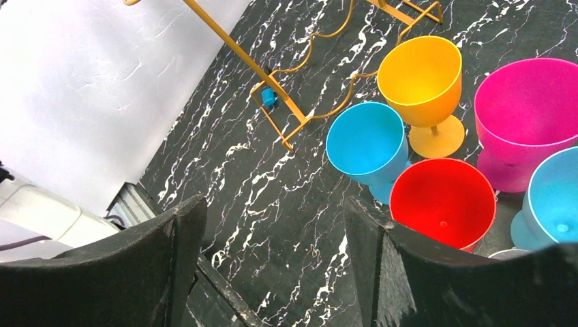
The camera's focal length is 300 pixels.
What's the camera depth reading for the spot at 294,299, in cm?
about 46.2 centimetres
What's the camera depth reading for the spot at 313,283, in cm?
about 45.6 centimetres
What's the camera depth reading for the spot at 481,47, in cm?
about 44.6 centimetres
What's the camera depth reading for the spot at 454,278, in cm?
about 5.4 centimetres
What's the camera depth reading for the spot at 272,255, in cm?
about 50.8 centimetres
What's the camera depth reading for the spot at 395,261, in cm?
about 8.1 centimetres
